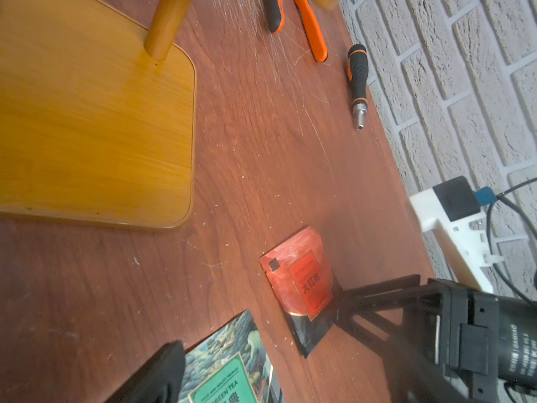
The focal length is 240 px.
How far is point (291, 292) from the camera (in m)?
0.217
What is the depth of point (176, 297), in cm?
15.3
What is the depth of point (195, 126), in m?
0.194
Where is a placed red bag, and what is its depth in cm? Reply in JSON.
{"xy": [297, 267], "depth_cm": 22.8}
